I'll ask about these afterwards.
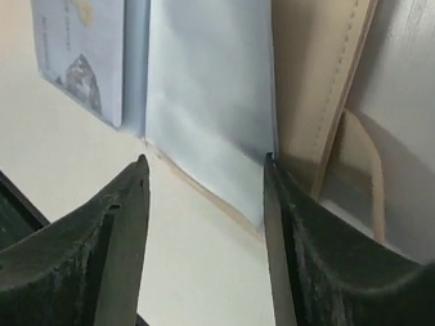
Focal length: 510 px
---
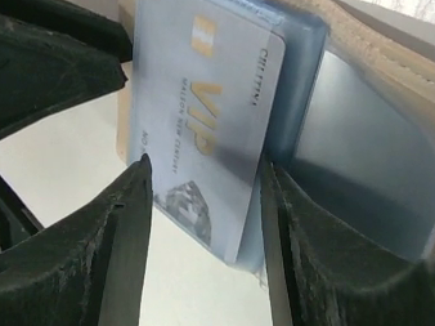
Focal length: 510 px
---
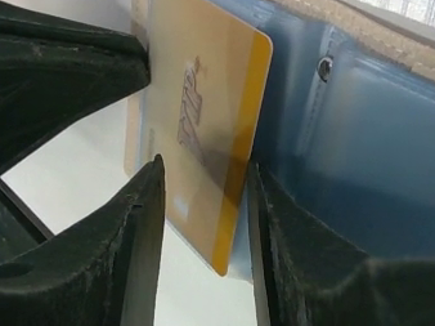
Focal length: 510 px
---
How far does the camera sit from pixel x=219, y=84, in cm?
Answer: 14.5 cm
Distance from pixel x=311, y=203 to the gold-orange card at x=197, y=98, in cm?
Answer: 4.7 cm
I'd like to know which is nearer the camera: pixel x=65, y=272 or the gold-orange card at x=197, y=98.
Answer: Pixel x=65, y=272
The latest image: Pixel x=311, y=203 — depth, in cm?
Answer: 14.0 cm
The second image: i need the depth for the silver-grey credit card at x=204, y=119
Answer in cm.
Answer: 15.9 cm
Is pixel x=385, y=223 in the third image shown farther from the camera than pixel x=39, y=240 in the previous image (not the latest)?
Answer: Yes
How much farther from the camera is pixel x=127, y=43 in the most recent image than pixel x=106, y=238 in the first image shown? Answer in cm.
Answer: 6.7 cm
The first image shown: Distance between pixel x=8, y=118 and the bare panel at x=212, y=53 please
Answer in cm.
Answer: 20.4 cm
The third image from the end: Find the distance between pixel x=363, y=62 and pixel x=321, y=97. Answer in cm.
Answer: 1.7 cm
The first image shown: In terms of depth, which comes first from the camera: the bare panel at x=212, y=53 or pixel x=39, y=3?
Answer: The bare panel at x=212, y=53
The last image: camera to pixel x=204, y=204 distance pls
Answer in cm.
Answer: 17.0 cm
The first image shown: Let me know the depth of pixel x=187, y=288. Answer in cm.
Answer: 23.2 cm
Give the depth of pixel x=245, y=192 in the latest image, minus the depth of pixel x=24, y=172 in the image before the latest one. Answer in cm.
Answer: -18.4 cm
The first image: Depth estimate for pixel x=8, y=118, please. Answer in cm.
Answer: 31.5 cm
